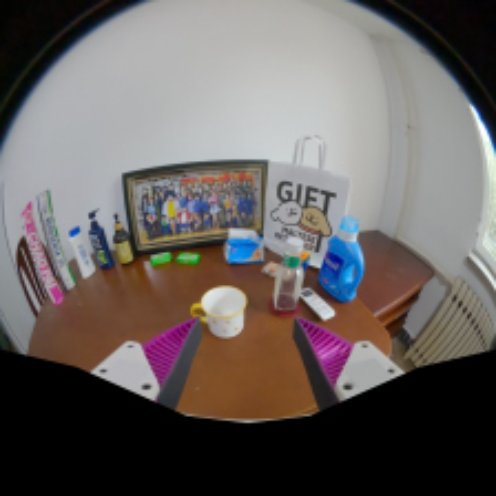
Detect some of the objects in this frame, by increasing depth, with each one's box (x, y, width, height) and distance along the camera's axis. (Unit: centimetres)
1. clear glass bottle: [272, 237, 31, 75]; 43.7 cm
2. white mug: [190, 286, 58, 53]; 45.2 cm
3. blue detergent bottle: [319, 217, 46, 86]; 49.5 cm
4. white remote control: [301, 288, 33, 33]; 52.5 cm
5. dark blue pump bottle: [89, 208, 26, 62]; 54.0 cm
6. white gift bag: [264, 135, 86, 133]; 60.6 cm
7. green small box: [151, 252, 22, 14]; 67.7 cm
8. green small box: [175, 252, 24, 12]; 67.8 cm
9. blue tissue pack: [224, 228, 40, 36]; 68.4 cm
10. framed group photo: [122, 159, 146, 96]; 70.3 cm

